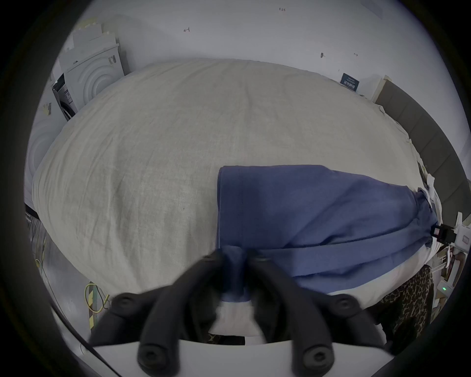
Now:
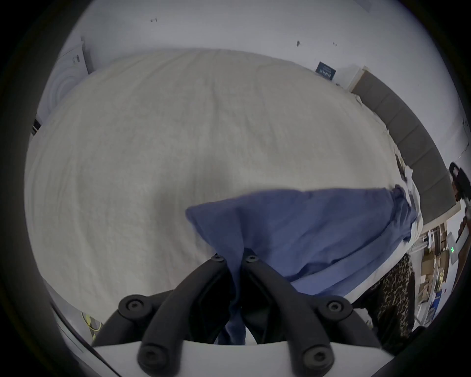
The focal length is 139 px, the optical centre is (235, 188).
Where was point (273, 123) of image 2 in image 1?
[300, 118]
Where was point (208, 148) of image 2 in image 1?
[242, 130]
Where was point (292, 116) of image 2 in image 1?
[317, 115]
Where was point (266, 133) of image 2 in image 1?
[293, 124]
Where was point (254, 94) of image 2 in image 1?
[282, 96]
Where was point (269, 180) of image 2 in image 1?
[296, 158]
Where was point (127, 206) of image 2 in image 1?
[165, 167]
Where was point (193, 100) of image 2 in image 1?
[229, 97]
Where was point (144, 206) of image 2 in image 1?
[181, 167]
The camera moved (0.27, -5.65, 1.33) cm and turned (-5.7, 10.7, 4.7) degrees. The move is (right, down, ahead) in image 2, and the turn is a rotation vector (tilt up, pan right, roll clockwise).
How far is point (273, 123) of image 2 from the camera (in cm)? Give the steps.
In image 1: (300, 118)
Lens distortion: too large to triangulate
Depth by eye: about 23.4 cm
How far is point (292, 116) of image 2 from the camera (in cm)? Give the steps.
In image 1: (317, 115)
Lens distortion: too large to triangulate
Depth by eye: about 25.9 cm
